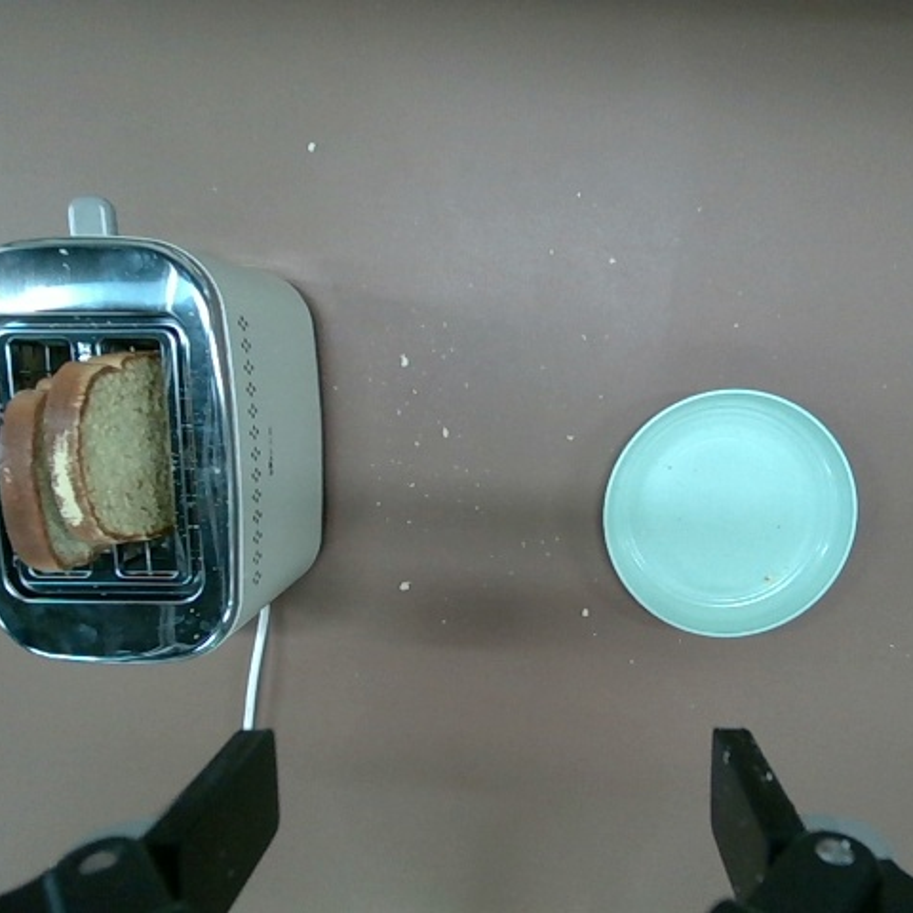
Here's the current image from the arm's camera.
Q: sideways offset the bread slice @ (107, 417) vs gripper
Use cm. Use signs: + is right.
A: -22.2
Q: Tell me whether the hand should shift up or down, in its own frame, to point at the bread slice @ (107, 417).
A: up
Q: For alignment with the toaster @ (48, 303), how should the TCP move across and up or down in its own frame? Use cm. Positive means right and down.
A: [-26.5, -13.0]
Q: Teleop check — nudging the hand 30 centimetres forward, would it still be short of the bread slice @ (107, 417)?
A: no
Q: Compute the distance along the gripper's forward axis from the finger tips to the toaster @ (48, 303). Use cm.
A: 25.3
